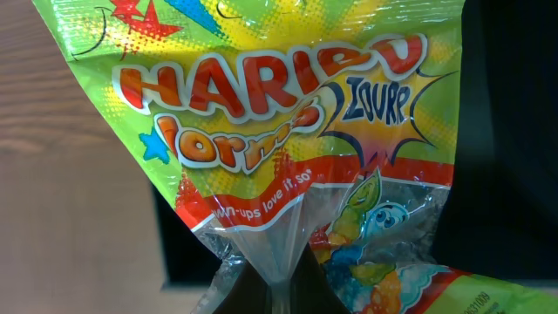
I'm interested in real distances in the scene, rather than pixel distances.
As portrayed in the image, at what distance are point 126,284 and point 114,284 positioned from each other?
0.55 inches

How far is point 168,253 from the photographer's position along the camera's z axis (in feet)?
0.50

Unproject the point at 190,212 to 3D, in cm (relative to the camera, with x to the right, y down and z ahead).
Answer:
(-2.8, 1.9, 9.3)

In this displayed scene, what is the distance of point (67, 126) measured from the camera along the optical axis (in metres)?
0.26

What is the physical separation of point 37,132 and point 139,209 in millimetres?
133

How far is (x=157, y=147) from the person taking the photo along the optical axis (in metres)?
0.09

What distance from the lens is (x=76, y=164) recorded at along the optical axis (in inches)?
10.31

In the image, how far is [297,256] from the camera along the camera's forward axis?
76 millimetres

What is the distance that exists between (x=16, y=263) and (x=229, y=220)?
340 mm

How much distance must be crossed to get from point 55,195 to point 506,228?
0.36m

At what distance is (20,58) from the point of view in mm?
268

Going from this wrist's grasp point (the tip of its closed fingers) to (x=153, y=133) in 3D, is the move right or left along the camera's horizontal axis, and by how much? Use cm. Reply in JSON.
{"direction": "left", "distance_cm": 4.0}

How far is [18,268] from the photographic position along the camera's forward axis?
29.1cm

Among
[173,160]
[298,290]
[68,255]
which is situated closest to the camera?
[298,290]

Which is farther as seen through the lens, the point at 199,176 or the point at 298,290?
the point at 199,176

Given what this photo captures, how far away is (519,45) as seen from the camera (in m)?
0.17

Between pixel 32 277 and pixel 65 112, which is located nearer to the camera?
pixel 65 112

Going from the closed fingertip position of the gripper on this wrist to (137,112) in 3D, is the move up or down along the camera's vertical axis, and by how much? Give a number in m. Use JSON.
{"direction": "up", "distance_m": 0.049}

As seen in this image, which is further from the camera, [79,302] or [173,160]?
[79,302]

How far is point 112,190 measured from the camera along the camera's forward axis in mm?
254

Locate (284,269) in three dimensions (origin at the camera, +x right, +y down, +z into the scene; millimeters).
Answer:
(2, 30, 74)

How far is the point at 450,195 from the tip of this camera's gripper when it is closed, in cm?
14.6

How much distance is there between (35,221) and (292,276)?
1.073 ft

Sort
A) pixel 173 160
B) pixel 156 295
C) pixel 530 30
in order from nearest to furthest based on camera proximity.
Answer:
pixel 173 160, pixel 530 30, pixel 156 295

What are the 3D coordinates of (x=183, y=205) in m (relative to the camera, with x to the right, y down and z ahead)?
(-0.031, 0.016, 0.093)

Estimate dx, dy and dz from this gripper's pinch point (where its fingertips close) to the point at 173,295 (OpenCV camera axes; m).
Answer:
(-0.091, 0.088, 0.153)
